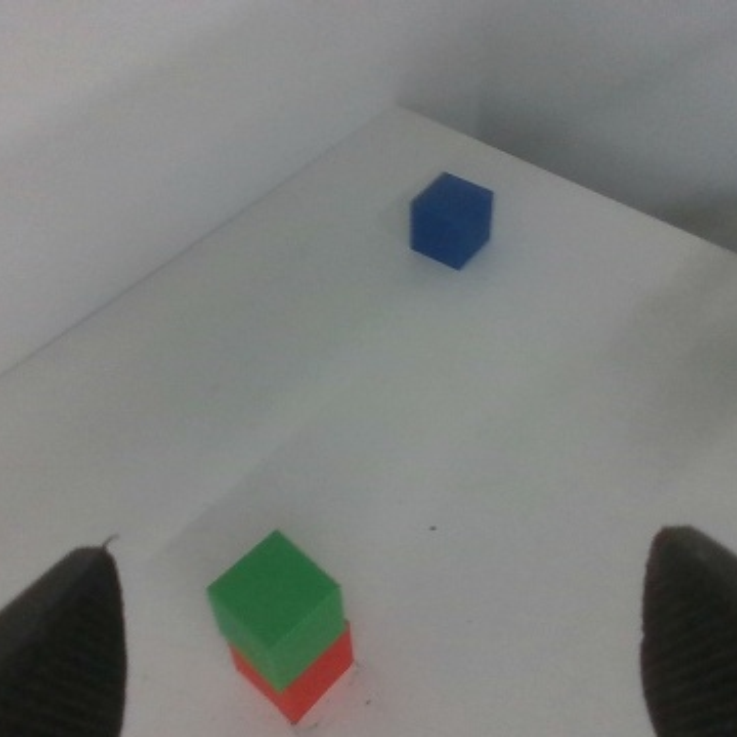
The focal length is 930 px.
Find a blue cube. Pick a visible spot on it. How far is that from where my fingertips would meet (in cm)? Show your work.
Where the fingertips would meet: at (380, 610), depth ≈ 11.9 cm
Blue cube: at (453, 205), depth ≈ 76.0 cm
Forward = object depth − fingertip depth = 76.0 − 11.9 = 64.1 cm
Right of the fingertips ≈ 8.2 cm
Down from the fingertips ≈ -16.5 cm
Distance = √(forward² + right² + down²) = √(64.1² + 8.2² + (-16.5)²) = 66.7 cm
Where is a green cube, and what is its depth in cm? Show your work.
Position in the image: (275, 596)
Edge pixels: (235, 566), (321, 651)
Span in pixels = √((321 − 235)² + (651 − 566)²) = 121 px
Actual span ≈ 6.6 cm
Distance = focal length × actual span ÷ span in pixels = 930 × 6.6 ÷ 121 = 50.7 cm
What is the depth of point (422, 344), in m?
0.737
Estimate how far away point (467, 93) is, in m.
1.073
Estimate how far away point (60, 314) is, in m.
0.763
